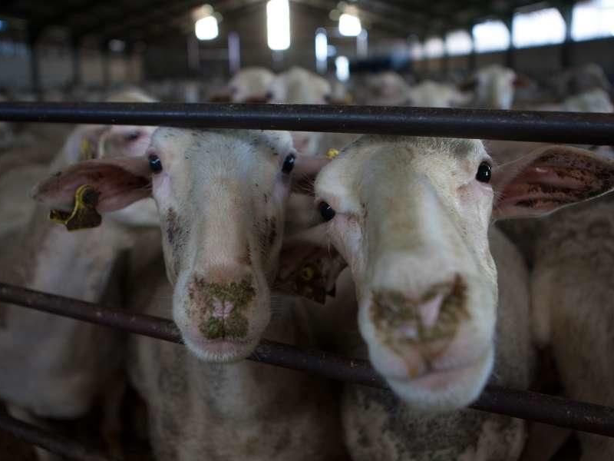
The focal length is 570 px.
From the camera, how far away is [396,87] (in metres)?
9.67

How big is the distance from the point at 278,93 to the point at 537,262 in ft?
14.0

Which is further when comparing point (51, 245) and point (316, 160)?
point (51, 245)

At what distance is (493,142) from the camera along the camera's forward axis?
3.42 metres

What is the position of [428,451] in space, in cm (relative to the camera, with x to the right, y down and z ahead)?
(39, 70, 180)

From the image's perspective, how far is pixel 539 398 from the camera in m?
1.23

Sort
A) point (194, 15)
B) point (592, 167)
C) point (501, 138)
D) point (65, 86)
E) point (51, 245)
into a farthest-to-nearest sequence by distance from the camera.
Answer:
point (194, 15) → point (65, 86) → point (51, 245) → point (592, 167) → point (501, 138)

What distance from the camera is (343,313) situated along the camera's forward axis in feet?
7.42

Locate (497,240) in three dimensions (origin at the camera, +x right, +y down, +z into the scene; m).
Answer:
(0.86, 0.04, 2.54)

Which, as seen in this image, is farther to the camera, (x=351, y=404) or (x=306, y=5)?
(x=306, y=5)

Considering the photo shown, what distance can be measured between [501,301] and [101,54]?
2854cm

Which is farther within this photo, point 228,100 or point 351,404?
point 228,100

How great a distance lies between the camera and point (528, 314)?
7.66ft

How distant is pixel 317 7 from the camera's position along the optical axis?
29826 mm

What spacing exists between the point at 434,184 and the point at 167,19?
2878 centimetres

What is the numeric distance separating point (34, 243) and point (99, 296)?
37 centimetres

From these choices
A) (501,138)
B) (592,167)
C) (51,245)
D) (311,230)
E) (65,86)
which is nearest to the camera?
(501,138)

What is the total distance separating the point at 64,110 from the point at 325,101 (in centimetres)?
460

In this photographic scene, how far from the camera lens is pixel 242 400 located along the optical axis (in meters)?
1.83

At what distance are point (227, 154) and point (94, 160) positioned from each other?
47 cm

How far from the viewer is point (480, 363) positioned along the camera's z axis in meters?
0.98

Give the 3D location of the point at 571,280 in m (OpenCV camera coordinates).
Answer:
(1.06, 0.20, 2.26)

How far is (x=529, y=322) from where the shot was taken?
2.33 m
